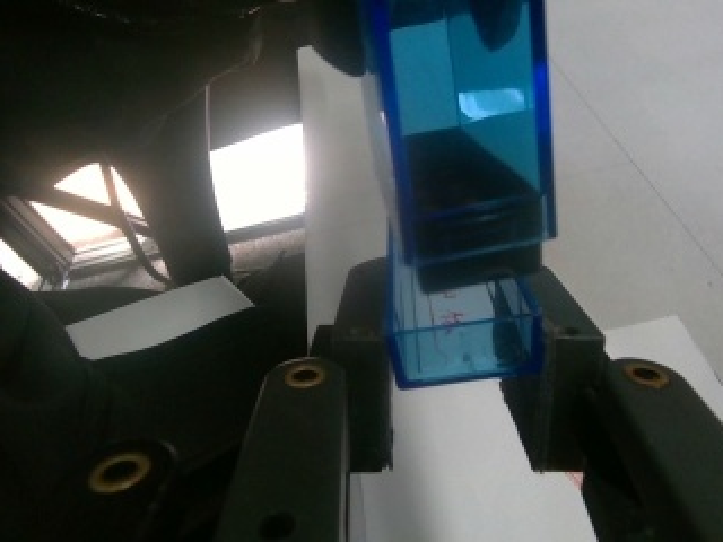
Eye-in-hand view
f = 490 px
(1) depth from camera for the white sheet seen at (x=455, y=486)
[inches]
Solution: Around 7.3 in
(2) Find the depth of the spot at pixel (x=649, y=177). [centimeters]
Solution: Around 26.5 cm
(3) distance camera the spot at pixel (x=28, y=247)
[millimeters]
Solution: Around 1288 mm
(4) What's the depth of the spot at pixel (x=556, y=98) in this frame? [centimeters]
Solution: Around 33.3 cm
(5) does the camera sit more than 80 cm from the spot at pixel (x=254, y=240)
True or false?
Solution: True
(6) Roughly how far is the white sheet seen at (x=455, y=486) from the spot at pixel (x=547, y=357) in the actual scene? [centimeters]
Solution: Around 13.1 cm
